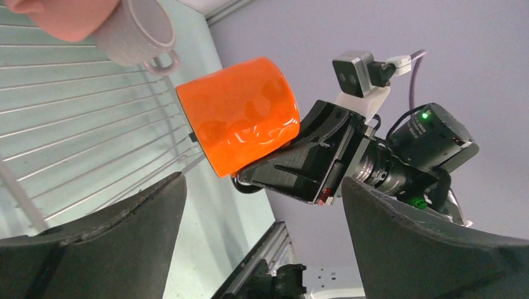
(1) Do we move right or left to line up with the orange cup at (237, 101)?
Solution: left
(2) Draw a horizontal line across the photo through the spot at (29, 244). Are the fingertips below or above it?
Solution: above
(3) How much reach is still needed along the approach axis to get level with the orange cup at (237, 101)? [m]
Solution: approximately 0.081 m
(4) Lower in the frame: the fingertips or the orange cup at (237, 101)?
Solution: the fingertips
